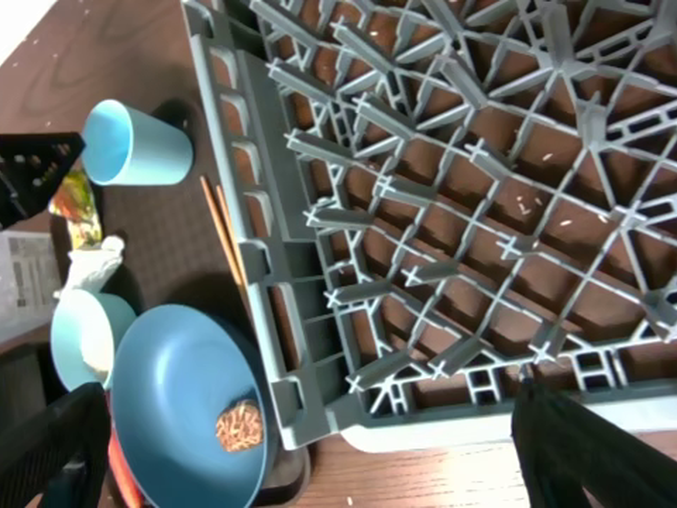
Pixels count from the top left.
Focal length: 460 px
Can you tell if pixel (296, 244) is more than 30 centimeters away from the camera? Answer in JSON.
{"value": true}
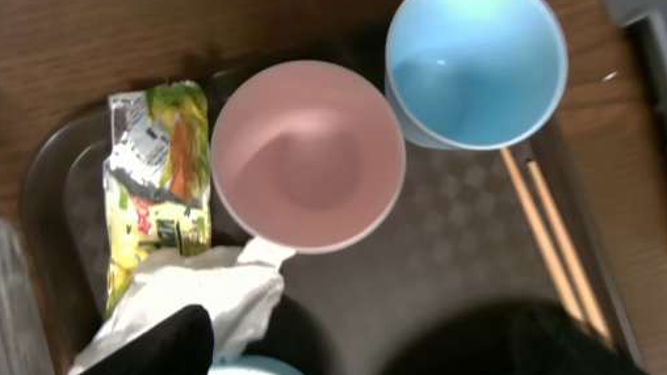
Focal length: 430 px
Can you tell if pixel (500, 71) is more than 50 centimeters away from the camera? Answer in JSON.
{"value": false}
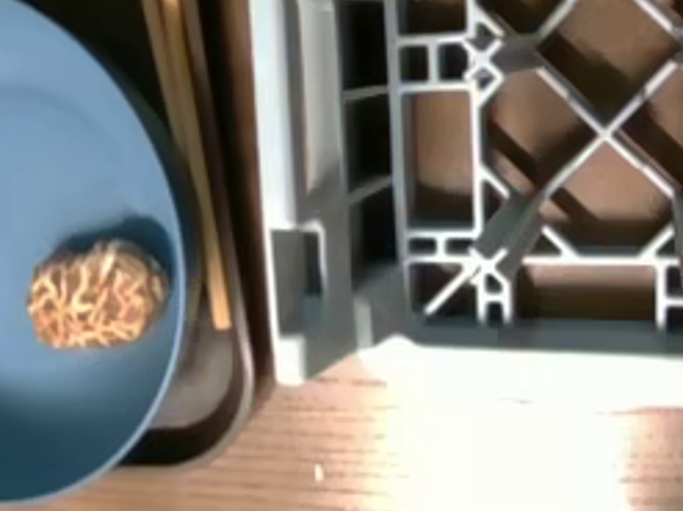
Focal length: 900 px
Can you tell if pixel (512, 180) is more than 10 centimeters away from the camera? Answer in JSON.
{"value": true}
